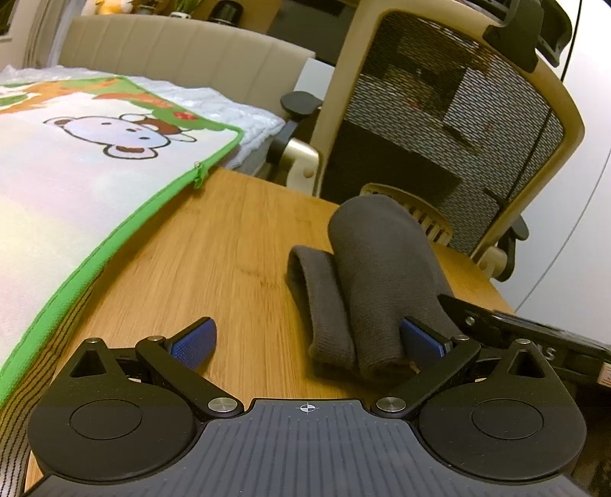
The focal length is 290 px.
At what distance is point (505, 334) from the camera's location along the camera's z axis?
4.83 inches

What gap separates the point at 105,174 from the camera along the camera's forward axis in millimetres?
192

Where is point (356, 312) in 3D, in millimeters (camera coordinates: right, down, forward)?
(27, 33, 153)

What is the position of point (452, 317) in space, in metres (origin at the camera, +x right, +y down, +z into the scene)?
(0.082, 0.037, 0.144)

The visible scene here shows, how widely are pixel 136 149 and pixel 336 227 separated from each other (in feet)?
0.786

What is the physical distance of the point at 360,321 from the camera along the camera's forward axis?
0.488 feet

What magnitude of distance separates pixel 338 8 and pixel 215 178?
1.512 metres

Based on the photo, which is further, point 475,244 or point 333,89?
point 475,244

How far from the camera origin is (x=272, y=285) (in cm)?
20.9

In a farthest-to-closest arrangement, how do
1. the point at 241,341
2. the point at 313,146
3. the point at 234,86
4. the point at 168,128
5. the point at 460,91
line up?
the point at 234,86 → the point at 313,146 → the point at 168,128 → the point at 460,91 → the point at 241,341

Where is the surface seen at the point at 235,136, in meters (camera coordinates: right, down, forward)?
(-0.129, -0.208, 0.473)

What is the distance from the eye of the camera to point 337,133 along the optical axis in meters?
0.466

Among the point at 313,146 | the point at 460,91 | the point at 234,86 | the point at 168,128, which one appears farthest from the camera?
the point at 234,86

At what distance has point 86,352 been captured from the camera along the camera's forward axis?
6.9 cm

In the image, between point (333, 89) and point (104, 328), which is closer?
point (104, 328)

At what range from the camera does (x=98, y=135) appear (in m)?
0.251

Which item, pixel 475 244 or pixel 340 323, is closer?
pixel 340 323

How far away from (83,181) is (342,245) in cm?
21.0

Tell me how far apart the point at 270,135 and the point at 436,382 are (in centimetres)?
75.9

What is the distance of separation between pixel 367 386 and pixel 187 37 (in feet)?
4.503

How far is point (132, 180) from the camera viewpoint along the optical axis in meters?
0.204

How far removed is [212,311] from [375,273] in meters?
0.099

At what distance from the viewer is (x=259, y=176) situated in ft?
1.776
